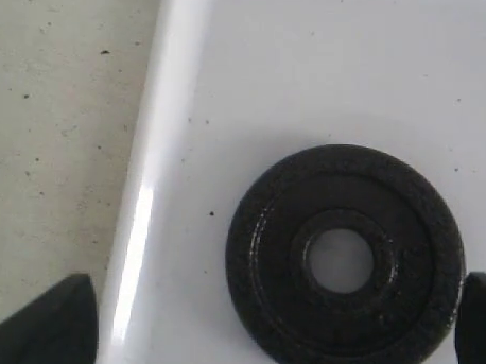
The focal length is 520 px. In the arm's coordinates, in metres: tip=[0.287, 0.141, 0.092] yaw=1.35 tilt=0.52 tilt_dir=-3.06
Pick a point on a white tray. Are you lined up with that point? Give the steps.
White tray: at (472, 67)
Spot straight below the gripper: (312, 282)
Offset right in the image ≈ 0.066 m
Offset up in the image ≈ 0.091 m
Image right, in the arm's axes = (cos(yaw), sin(yaw)) = (cos(1.35), sin(1.35)) = (0.219, 0.976)
Image up, in the arm's axes = (-sin(yaw), cos(yaw)) = (-0.976, 0.219)
Move = offset right × image right + offset up × image up = 0.066 × (0.219, 0.976) + 0.091 × (-0.976, 0.219) = (-0.074, 0.084) m
New position = tip + move = (0.287, 0.141) + (-0.074, 0.084) = (0.213, 0.225) m
Length of the move = √((-0.074)² + 0.084²) = 0.112 m
Lined up (within 0.02 m)? 0.112 ≥ 0.02, so no
